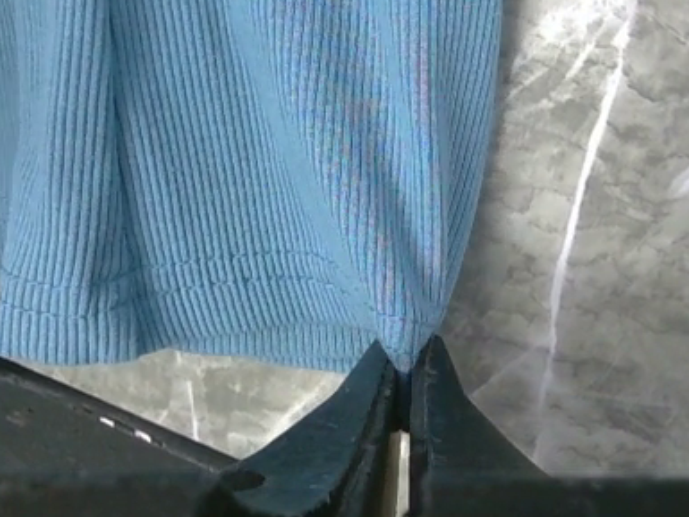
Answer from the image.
Distance from point 233,283 to point 74,110 in millimetres? Roughly is fine. Number only.
Answer:
45
depth of point 79,347
I need it in millimetres. Roughly is fine. Number only.
Answer:
147
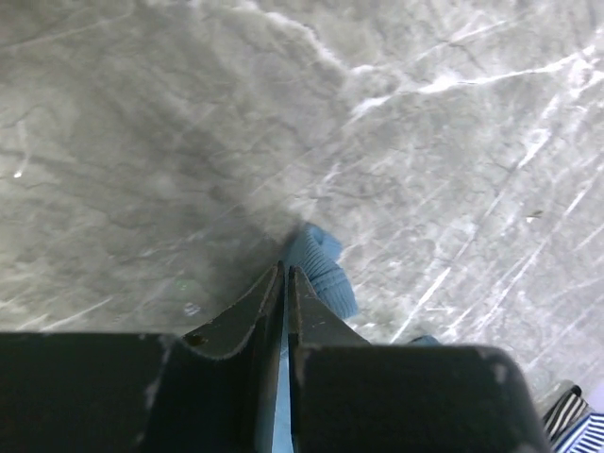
Distance from point 572,377 to point 449,254 in millimetres? Roughly is fine. Number only.
Answer:
472
depth of point 572,377
I need it in millimetres. Roughly is fine. Number only.
Answer:
542
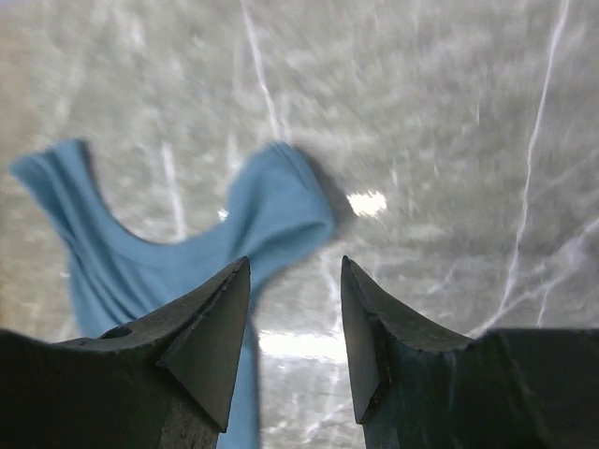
Distance from point 120,163 to point 509,249 in millimetres? Roughly is fine. Number only.
Answer:
306
depth of point 482,191
I need it in millimetres. Roughly is fine. Number only.
Answer:
216
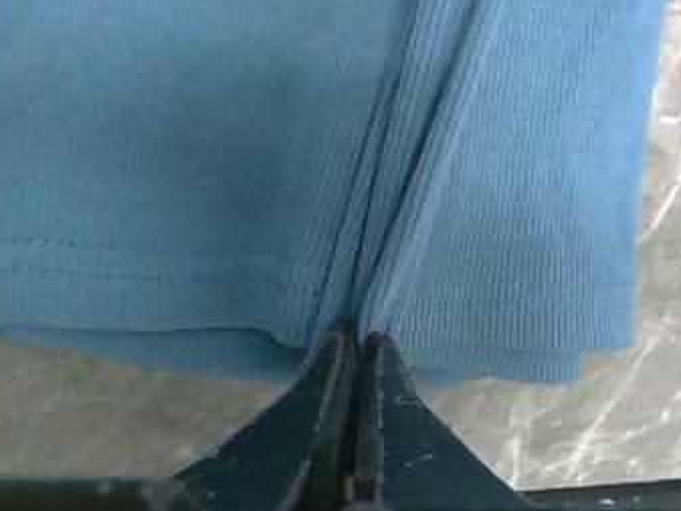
Distance from point 657,73 to point 118,89 in millimetres? Roughly is fine. Number only.
Answer:
133
depth of point 53,368
I need it in millimetres. Roughly is fine. Number only.
Answer:
162
